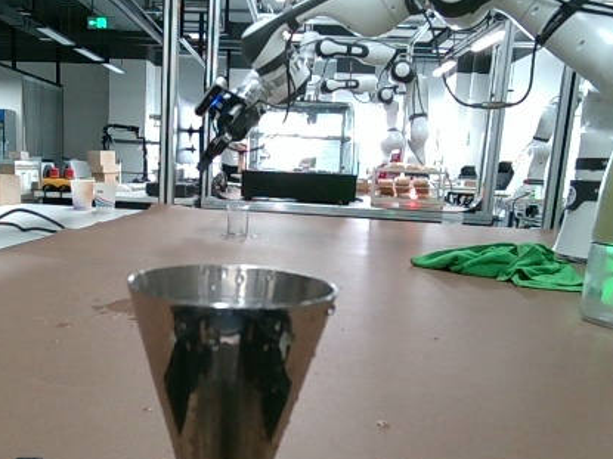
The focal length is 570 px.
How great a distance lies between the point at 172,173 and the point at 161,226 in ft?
1.958

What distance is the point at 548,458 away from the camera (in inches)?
12.07

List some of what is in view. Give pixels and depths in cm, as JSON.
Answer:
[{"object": "jigger", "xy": [232, 374], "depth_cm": 13.3}]

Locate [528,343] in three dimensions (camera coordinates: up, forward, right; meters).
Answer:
(-0.103, 0.526, 0.197)

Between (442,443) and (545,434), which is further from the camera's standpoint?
(545,434)

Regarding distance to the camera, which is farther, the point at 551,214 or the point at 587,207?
the point at 551,214

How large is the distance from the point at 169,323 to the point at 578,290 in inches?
30.98

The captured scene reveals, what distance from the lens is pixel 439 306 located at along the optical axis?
654 millimetres

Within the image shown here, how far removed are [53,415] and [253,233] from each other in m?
0.936

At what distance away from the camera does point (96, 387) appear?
345mm

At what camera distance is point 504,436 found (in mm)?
329

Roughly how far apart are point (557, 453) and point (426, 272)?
575 millimetres

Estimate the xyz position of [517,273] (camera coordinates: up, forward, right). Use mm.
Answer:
(-65, 850, 301)

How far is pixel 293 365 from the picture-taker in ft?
0.462

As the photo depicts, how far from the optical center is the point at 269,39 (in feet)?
3.766

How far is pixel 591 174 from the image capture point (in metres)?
1.087

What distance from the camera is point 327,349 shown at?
465 millimetres
